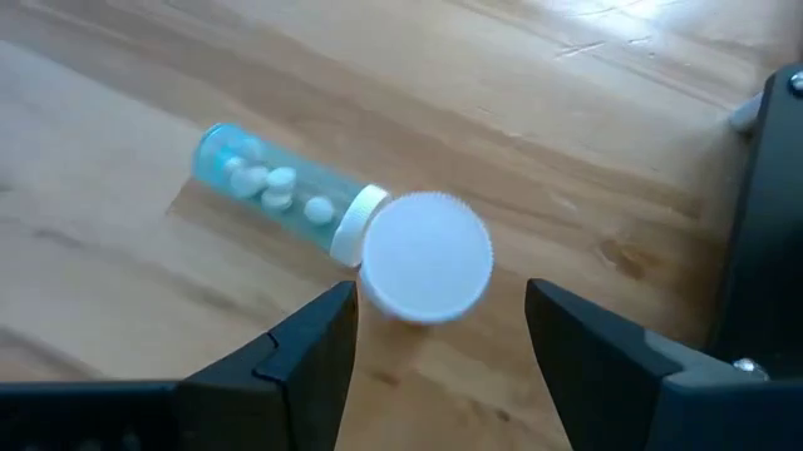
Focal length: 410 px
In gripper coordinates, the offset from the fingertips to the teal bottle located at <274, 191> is six centimetres left, two centimetres up and four centimetres forward.
